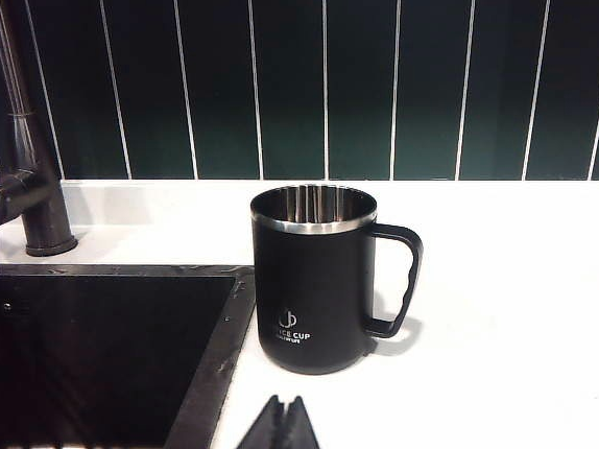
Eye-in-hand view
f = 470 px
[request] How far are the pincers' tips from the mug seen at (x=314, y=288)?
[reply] 7.6 in
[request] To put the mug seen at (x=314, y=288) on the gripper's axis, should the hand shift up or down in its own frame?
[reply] down
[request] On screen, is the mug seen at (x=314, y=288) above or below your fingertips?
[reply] above
